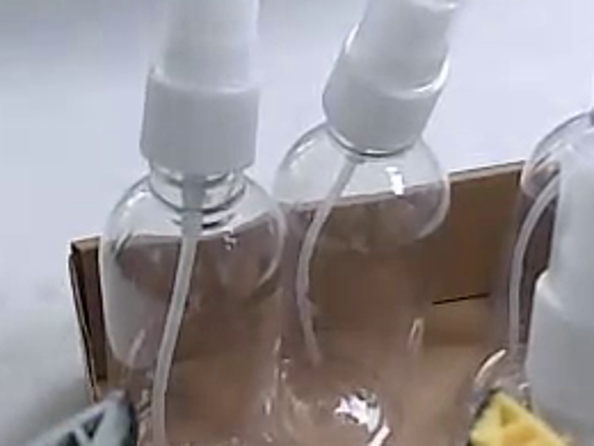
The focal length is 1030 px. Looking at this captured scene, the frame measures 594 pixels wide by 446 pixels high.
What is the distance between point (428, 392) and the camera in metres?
0.319

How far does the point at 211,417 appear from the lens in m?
0.258

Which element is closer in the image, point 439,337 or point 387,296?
point 387,296

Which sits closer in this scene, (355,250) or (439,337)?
(355,250)

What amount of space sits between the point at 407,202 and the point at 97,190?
0.566ft

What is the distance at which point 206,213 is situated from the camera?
21.1cm

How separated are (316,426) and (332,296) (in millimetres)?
55

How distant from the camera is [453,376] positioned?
32.4 cm

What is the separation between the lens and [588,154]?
0.494 ft

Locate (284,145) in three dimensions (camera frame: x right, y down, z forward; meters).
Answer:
(-0.005, -0.030, 0.403)

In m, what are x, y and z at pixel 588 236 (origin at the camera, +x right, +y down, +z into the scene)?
(0.042, 0.002, 0.153)

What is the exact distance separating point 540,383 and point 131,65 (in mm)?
303

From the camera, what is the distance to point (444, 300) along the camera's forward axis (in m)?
0.345

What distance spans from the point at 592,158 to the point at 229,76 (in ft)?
0.239

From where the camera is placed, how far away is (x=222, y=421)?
0.861ft

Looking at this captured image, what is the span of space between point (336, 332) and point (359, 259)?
0.032 metres

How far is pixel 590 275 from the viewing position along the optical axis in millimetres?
155

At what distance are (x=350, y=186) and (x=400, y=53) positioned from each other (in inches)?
1.56

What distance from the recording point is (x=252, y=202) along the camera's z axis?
0.217m

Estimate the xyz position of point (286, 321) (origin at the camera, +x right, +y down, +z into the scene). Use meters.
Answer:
(-0.003, 0.026, 0.272)
